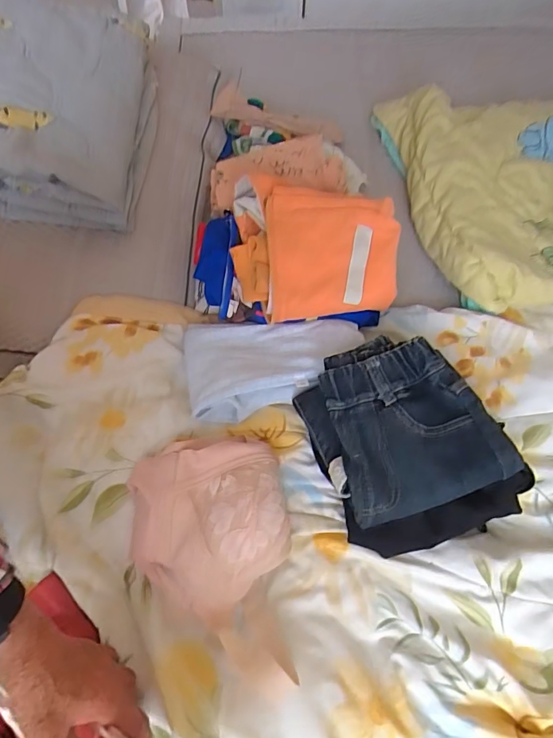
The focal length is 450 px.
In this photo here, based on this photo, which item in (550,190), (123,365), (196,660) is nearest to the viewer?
(196,660)

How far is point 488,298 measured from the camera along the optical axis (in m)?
0.608

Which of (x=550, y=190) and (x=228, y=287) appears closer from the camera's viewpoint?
(x=228, y=287)

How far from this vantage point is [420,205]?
704 mm

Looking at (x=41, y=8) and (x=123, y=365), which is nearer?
(x=123, y=365)

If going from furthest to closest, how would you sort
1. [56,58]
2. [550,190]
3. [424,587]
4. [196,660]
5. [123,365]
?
1. [550,190]
2. [56,58]
3. [123,365]
4. [424,587]
5. [196,660]

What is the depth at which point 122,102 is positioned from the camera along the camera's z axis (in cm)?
61.2

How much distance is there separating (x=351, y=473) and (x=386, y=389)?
9.7 cm

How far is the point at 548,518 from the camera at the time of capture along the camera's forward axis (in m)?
0.490

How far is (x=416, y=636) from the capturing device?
0.445m

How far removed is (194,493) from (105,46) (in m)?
0.619

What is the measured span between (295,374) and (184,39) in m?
0.905

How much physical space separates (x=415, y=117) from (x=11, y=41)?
62.5cm

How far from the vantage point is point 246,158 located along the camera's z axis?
69.8 cm

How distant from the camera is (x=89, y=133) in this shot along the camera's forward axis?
0.589 meters

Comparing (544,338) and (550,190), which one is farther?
(550,190)

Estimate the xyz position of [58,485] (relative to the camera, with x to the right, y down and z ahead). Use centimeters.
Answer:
(-22.8, 12.2, 47.7)

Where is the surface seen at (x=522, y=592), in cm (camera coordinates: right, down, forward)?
(24.2, 22.0, 44.8)

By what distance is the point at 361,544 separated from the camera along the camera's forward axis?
456 millimetres

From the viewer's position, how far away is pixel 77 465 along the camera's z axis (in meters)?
0.483

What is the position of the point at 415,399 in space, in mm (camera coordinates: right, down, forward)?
(145, 31, 474)

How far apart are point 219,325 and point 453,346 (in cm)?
30.6

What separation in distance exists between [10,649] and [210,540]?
0.165 m
